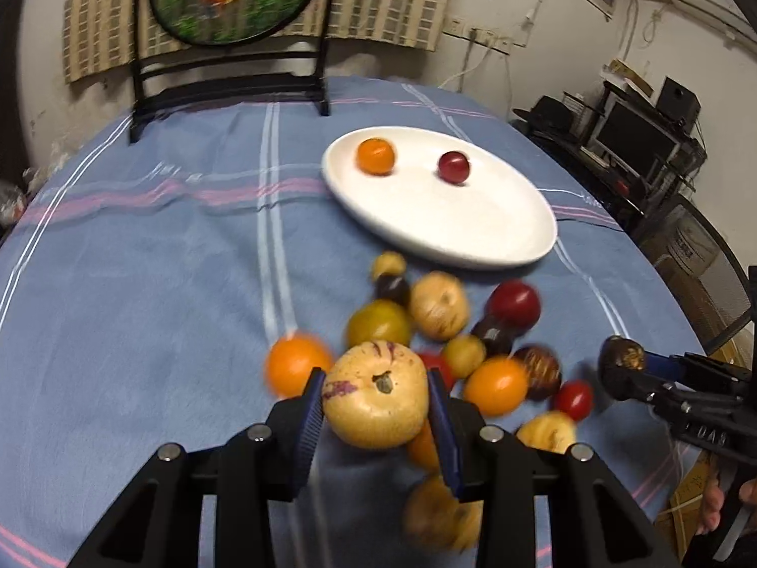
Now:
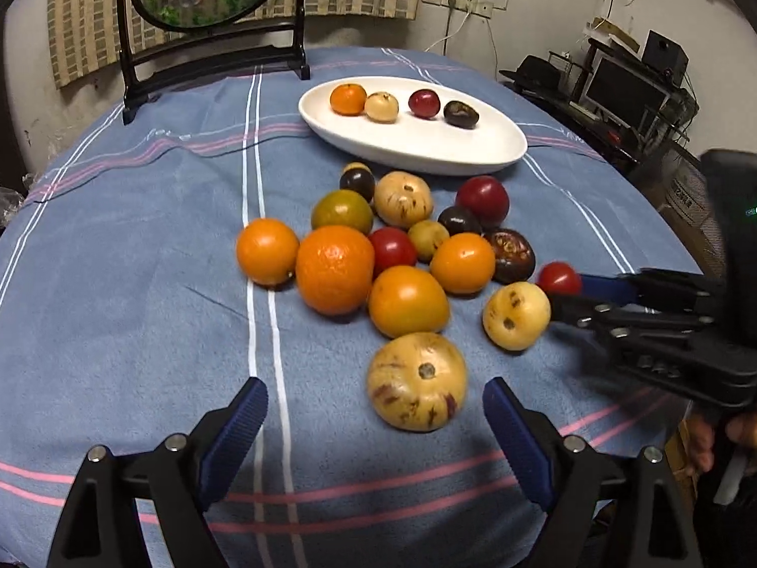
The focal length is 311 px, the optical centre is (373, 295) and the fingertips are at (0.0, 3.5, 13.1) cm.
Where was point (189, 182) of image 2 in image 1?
[201, 249]
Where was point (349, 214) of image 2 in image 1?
[389, 334]
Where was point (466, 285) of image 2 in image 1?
[499, 412]
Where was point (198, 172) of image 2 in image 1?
[211, 235]
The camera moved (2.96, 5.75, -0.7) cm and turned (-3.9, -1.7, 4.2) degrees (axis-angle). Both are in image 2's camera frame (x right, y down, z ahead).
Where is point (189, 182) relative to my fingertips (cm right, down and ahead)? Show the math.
Match in image 1: (201, 249)
Lens distortion: too large to triangulate
Depth by eye ≈ 21.8 cm
Right of the camera ≈ -15.7 cm
Down from the camera ≈ -9.6 cm
From the fingertips = (right, down, depth) - fingertips = (-15.7, -9.6, 21.8) - (0.0, 3.5, 13.1) = (-15.7, -13.1, 8.7) cm
Between the fingers? no
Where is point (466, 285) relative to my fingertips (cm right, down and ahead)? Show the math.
Match in image 1: (499, 412)
Lens distortion: too large to triangulate
Depth by eye ≈ 17.3 cm
Right of the camera = (x - centre x) * depth / focal length = (466 - 373) * 17.3 / 311 = 5.2 cm
Down from the camera = (y - centre y) * depth / focal length = (285 - 295) * 17.3 / 311 = -0.6 cm
From the fingertips = (right, down, depth) - fingertips = (5.2, -0.6, 17.3) - (0.0, 3.5, 13.1) = (5.2, -4.1, 4.2) cm
Between the fingers? no
